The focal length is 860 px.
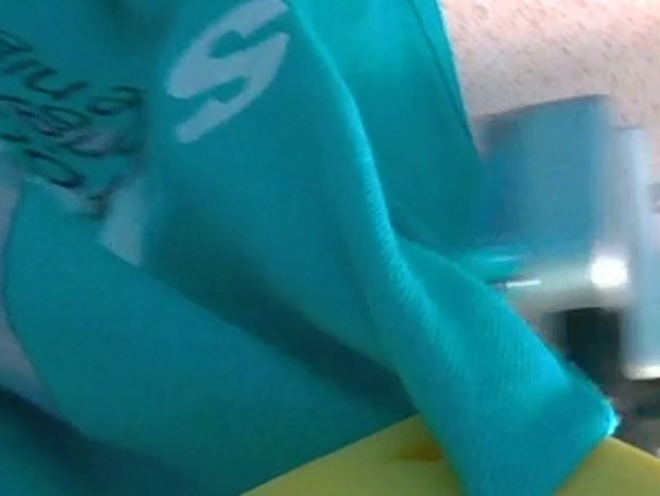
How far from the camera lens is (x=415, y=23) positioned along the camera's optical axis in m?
0.400

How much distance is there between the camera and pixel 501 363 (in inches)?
3.11

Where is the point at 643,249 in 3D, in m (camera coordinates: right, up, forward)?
(0.045, 0.000, 0.119)

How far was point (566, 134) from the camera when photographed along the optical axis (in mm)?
135

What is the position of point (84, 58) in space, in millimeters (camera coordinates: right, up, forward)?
(-77, 61, 283)

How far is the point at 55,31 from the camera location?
286 mm

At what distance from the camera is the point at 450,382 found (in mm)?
78

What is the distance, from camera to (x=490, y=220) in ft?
0.431

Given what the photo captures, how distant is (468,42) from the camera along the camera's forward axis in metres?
0.433

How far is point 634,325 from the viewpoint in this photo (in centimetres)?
11.5

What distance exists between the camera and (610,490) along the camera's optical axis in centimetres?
7.1

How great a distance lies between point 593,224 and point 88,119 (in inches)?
7.27

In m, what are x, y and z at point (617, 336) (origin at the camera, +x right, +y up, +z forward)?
(0.040, -0.013, 0.117)

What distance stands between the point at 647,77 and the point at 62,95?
0.392 meters
